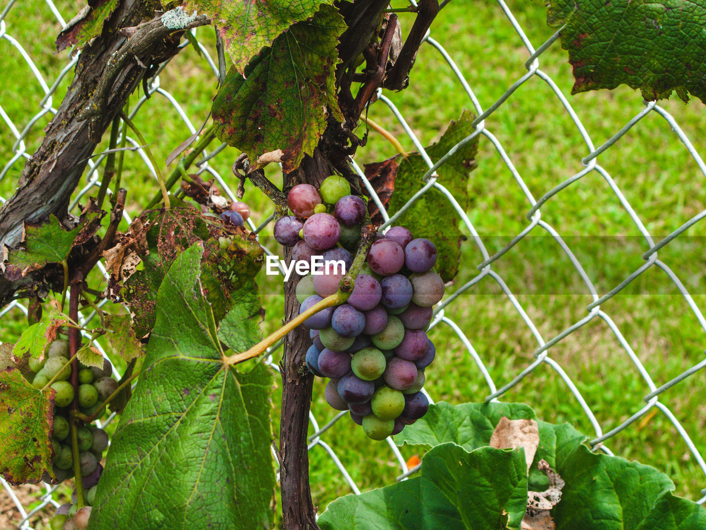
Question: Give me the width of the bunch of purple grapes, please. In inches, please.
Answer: Approximately 2.6 inches

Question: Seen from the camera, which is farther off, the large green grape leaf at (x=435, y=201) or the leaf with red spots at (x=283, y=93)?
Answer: The large green grape leaf

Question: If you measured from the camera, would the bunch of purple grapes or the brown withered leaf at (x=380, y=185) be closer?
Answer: The bunch of purple grapes

